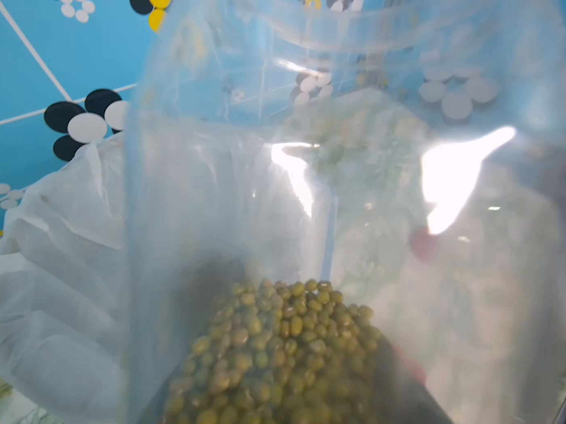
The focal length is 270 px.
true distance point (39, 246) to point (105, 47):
32.2 cm
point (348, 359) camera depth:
5.4 cm
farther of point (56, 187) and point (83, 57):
Point (83, 57)
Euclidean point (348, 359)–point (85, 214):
28.9 cm
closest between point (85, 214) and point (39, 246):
Point (39, 246)
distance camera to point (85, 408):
16.5 cm
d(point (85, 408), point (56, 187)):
16.7 cm
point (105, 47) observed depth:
39.7 cm
